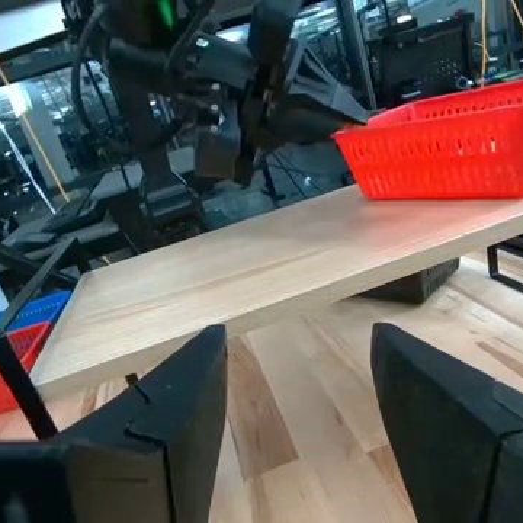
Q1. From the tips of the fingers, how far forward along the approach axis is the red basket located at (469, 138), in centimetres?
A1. 21.1

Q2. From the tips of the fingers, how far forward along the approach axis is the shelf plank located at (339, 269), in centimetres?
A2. 15.5

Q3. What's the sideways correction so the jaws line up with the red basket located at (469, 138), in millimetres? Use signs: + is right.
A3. +119

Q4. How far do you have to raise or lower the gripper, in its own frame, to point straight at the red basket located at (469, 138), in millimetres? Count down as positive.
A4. -25

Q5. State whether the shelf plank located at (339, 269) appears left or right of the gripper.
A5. right

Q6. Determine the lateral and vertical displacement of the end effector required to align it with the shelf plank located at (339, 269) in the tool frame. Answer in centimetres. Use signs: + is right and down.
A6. [+3.2, +4.2]

